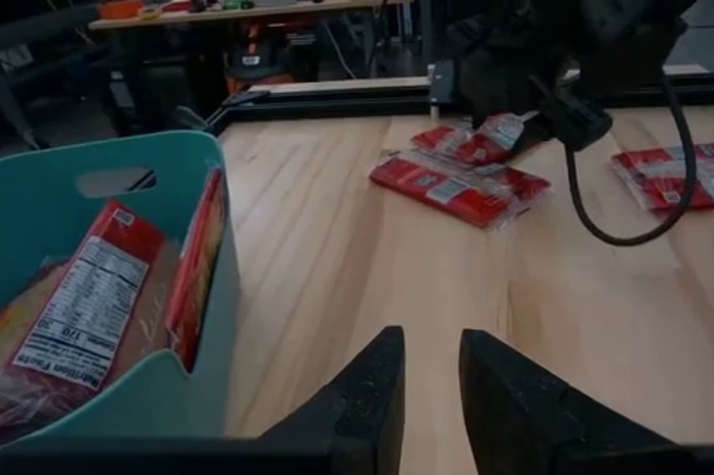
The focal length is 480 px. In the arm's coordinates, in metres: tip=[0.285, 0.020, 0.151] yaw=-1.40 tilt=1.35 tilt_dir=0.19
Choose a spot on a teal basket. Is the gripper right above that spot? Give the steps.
Teal basket: at (9, 193)
Going straight down, the gripper lands: below the picture
Offset right in the picture ≈ -0.289 m
Offset up in the picture ≈ 0.229 m
Picture right, in the arm's axes = (cos(yaw), sin(yaw)) = (cos(-1.40), sin(-1.40)) = (0.170, -0.985)
Picture up, in the arm's axes = (-sin(yaw), cos(yaw)) = (0.985, 0.170)
Move = offset right × picture right + offset up × picture up = -0.289 × (0.170, -0.985) + 0.229 × (0.985, 0.170) = (0.176, 0.324) m
Target = tip + move = (0.285, 0.020) + (0.176, 0.324) = (0.461, 0.344) m
Length of the move = √(0.176² + 0.324²) = 0.369 m
Lined up (within 0.02 m)? 0.369 ≥ 0.02, so no
